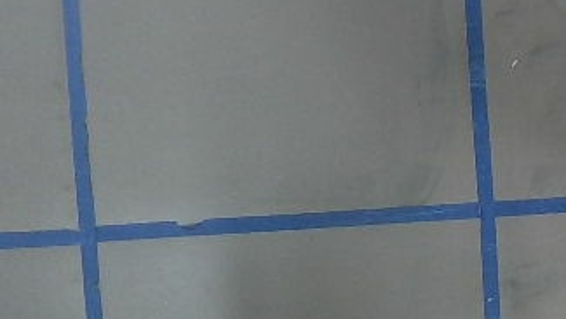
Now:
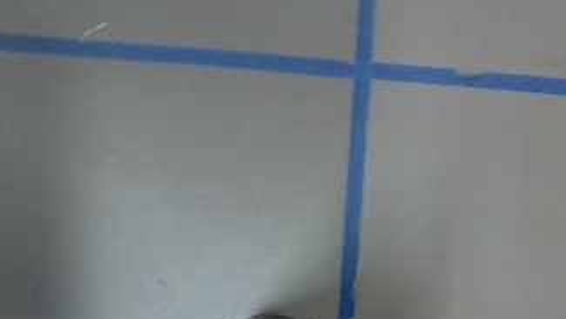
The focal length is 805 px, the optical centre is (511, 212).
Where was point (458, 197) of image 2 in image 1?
out of view
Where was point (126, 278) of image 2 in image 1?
out of view
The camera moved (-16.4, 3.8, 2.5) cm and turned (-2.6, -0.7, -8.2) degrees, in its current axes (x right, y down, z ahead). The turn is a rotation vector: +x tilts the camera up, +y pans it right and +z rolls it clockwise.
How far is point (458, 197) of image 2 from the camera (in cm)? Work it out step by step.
Match in image 1: out of view, so can't triangulate
Depth by eye: about 47.7 cm
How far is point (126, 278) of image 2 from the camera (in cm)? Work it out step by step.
Match in image 1: out of view, so can't triangulate
Depth by eye: about 47.8 cm
